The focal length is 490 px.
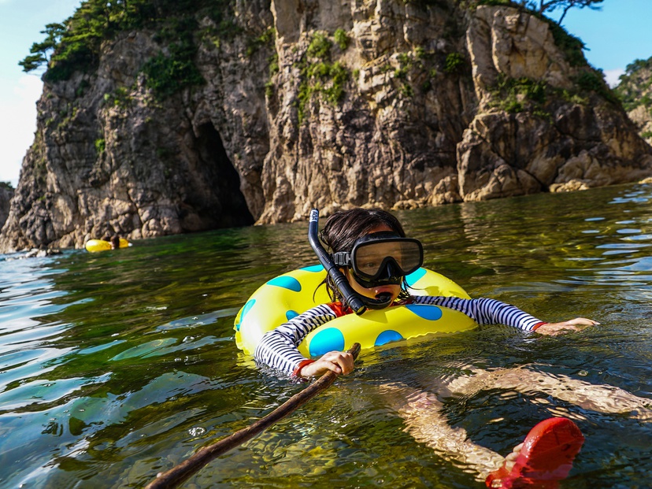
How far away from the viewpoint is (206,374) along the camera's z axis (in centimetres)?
309

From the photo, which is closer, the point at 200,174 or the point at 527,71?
the point at 527,71

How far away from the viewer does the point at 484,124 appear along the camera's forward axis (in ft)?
73.8

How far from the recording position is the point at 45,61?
38.0 m

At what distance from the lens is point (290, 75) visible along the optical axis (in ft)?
93.3

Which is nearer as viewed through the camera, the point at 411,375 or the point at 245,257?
the point at 411,375

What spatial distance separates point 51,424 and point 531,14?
87.6 feet

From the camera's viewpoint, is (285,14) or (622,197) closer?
(622,197)

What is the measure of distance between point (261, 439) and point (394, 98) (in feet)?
80.4

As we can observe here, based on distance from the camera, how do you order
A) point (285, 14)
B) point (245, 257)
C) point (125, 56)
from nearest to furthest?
point (245, 257) → point (285, 14) → point (125, 56)

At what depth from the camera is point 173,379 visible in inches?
121

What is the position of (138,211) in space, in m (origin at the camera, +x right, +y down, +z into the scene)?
(-12.00, -2.13, 32.39)

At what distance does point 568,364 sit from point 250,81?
3086 centimetres

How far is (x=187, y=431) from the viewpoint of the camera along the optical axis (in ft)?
7.26

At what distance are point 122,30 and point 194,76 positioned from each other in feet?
22.0

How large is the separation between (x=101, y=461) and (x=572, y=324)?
7.80 feet

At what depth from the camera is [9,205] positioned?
4332 cm

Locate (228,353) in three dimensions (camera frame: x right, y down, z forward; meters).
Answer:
(-0.68, 0.76, 3.50)

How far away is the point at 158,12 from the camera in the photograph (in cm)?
3370

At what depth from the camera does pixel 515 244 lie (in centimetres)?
688

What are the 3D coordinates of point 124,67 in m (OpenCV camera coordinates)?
(-13.38, -11.80, 33.63)

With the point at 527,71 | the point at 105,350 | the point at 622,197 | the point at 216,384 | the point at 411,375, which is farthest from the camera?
the point at 527,71

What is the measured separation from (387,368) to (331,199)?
24.4 meters
